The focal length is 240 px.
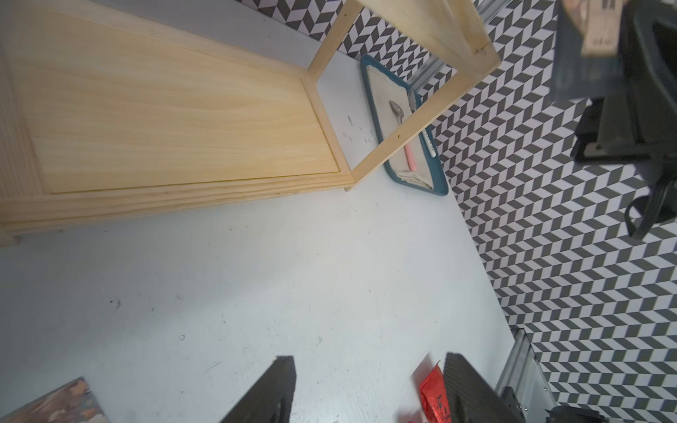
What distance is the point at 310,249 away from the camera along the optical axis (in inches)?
11.55

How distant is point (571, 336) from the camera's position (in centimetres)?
57.0

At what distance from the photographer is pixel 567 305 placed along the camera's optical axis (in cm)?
56.6

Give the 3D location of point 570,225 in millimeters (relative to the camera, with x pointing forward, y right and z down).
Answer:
(541, 483, -6)

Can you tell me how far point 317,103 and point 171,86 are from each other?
18.4 cm

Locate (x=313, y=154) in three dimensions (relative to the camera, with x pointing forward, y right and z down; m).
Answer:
(0.320, -0.059, -0.091)

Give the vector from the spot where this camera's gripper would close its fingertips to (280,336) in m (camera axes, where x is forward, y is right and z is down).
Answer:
(0.141, -0.077, 0.053)

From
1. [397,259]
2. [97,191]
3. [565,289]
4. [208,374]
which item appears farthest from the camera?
[565,289]

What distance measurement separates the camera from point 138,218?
0.19 m

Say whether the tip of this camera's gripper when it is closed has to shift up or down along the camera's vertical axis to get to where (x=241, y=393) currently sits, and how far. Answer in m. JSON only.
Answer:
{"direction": "down", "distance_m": 0.081}

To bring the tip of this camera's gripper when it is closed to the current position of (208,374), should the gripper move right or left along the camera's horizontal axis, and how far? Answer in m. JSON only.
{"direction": "left", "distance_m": 0.121}

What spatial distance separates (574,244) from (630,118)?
504 mm

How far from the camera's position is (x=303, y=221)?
300 millimetres

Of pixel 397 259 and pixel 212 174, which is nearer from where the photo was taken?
pixel 212 174

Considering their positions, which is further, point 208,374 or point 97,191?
point 208,374

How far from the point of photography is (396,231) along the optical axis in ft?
1.39

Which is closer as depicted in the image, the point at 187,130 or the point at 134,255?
the point at 134,255

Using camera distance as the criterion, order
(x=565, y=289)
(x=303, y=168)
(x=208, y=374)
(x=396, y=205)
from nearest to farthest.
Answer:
(x=208, y=374) < (x=303, y=168) < (x=396, y=205) < (x=565, y=289)

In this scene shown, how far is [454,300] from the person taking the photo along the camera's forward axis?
1.533ft

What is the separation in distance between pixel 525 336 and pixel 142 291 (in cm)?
77.4

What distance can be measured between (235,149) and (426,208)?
1.280 ft

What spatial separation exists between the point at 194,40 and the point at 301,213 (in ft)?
0.68

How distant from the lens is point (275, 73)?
0.32 meters

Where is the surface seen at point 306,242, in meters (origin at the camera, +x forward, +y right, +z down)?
(0.293, -0.063, 0.019)

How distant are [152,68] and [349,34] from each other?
405 mm

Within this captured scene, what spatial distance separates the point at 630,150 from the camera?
0.17 meters

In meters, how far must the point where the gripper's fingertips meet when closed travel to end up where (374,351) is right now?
0.23
